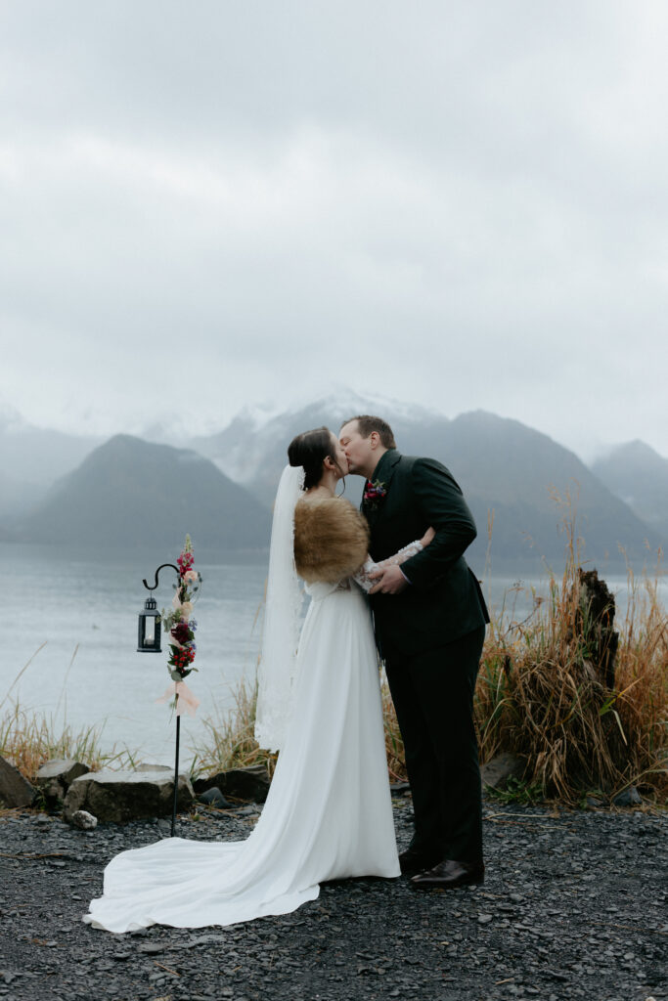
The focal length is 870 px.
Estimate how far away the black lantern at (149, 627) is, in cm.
494.5
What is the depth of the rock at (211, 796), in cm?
569.1
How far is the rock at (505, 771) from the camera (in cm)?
575.4
